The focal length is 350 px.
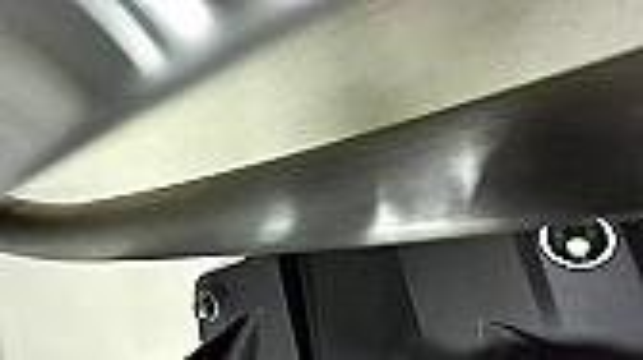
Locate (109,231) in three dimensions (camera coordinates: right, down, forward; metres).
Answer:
(-0.110, 0.027, 0.180)

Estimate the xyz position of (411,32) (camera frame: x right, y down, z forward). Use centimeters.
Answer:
(16.8, -27.3, 63.9)

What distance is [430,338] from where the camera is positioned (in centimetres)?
38.6

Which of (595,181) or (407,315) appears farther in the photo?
(407,315)

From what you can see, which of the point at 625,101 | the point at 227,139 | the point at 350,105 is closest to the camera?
the point at 625,101

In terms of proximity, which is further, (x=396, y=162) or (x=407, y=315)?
(x=407, y=315)

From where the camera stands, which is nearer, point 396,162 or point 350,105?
point 396,162

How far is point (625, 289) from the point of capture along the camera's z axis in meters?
0.294

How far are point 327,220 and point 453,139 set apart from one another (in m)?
0.047

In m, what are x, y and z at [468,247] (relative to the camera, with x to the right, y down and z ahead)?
(0.157, 0.071, 0.366)

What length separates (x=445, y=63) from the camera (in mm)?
610

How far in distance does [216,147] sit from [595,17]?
30.75 inches

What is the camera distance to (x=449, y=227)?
104 millimetres

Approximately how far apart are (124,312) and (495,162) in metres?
1.310

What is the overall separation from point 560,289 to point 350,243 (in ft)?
0.994

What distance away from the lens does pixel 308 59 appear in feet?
2.461

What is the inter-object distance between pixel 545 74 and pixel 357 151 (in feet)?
1.873

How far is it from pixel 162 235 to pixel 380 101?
1.919 ft

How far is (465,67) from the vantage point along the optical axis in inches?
23.49

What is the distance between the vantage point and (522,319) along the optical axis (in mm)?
339

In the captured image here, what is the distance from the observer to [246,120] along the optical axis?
82.8 cm

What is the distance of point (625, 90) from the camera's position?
0.277 feet

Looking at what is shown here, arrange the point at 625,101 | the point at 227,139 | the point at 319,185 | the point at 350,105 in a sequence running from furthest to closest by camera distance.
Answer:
the point at 227,139
the point at 350,105
the point at 319,185
the point at 625,101
